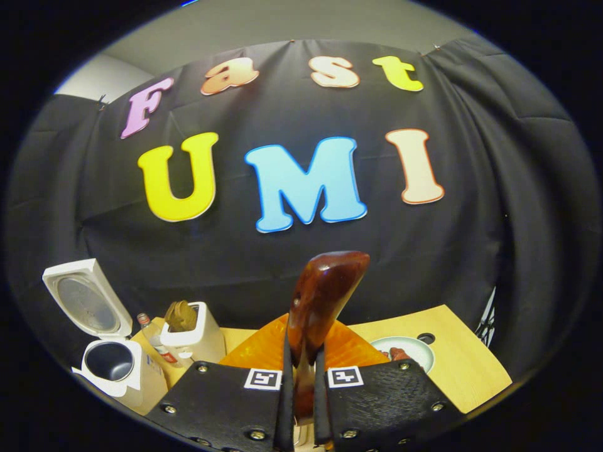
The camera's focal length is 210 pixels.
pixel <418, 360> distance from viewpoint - 312 mm
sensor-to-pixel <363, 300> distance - 613 mm
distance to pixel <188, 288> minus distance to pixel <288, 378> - 550 mm
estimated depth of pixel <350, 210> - 601 mm
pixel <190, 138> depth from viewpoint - 551 mm
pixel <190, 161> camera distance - 567 mm
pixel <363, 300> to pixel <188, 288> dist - 614 mm
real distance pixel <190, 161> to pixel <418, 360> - 911 mm
